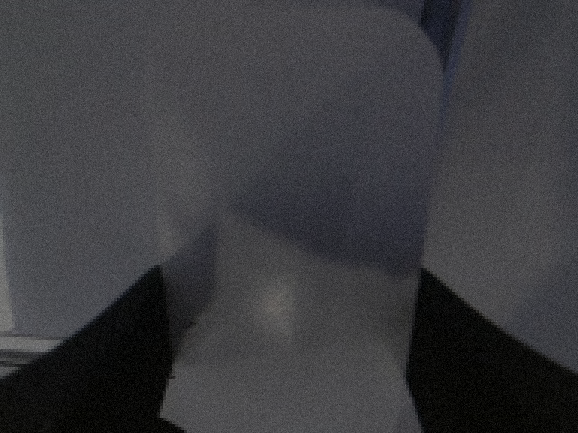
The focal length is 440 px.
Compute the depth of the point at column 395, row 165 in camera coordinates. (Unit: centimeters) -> About 9.1 cm.
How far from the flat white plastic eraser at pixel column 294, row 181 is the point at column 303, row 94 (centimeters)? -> About 1.8 cm.
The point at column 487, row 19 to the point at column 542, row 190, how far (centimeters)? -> About 9.1 cm.
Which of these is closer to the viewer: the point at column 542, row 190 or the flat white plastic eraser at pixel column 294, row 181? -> The flat white plastic eraser at pixel column 294, row 181.
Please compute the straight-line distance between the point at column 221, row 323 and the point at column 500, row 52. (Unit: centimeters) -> About 17.4 cm.
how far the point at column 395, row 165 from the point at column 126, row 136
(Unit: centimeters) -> About 15.2 cm.
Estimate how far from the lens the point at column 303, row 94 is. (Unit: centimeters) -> About 8.7 cm.
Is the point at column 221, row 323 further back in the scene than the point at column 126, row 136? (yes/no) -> No.
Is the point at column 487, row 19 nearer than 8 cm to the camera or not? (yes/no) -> No.
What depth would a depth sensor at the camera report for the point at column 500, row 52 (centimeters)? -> About 20.1 cm.
